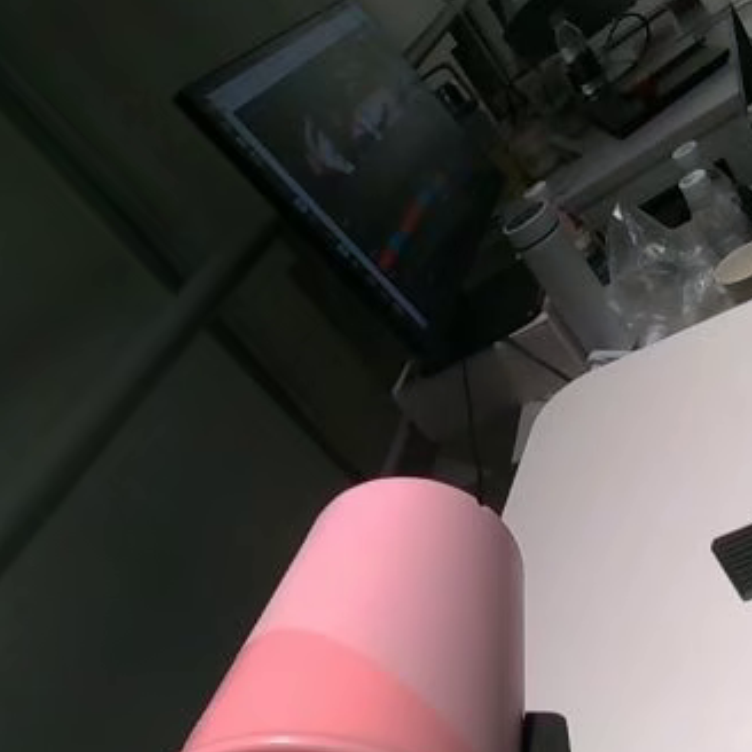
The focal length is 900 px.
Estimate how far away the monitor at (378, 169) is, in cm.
112.7
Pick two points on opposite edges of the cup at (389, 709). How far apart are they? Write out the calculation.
Real size ≈ 5.5 cm
Edges: (202, 717), (521, 705)
Size in the image = √((521 - 202)² + (717 - 705)²) = 319 px
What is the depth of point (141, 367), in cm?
91.3
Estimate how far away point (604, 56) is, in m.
2.060
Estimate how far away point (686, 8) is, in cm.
190.8
